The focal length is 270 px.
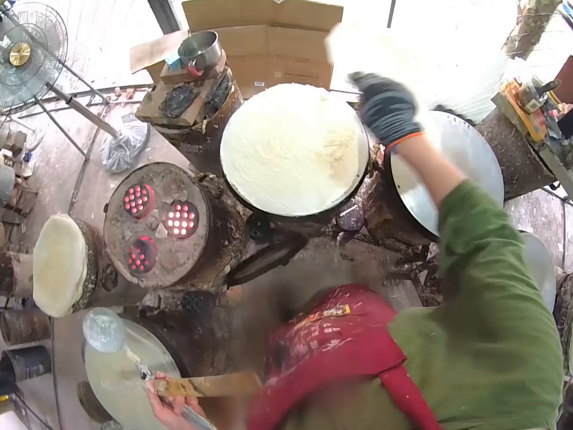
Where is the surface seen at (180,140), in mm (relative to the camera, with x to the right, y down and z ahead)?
(-369, -265, 865)

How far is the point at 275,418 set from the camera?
24.0 centimetres

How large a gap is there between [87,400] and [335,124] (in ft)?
5.860

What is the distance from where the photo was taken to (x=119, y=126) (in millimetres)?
1566

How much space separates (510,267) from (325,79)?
1.560m

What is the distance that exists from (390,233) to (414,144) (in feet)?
2.078

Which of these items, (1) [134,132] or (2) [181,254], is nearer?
(2) [181,254]

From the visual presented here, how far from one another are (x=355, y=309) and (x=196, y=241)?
43.4 centimetres

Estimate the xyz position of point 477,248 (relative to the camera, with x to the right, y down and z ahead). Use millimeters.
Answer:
(268, 42, 304)

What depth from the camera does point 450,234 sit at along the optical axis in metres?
0.336

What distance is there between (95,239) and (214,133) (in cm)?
57.0

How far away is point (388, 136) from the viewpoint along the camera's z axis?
1.115 ft

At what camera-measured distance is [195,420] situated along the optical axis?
0.301 meters

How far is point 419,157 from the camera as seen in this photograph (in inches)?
13.18

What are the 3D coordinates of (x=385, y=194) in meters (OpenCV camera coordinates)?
(0.314, -0.068, 0.811)

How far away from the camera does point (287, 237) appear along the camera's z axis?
3.779 ft

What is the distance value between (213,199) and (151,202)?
185 mm

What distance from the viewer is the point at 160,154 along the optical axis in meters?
1.576

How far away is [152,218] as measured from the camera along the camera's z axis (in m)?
0.689
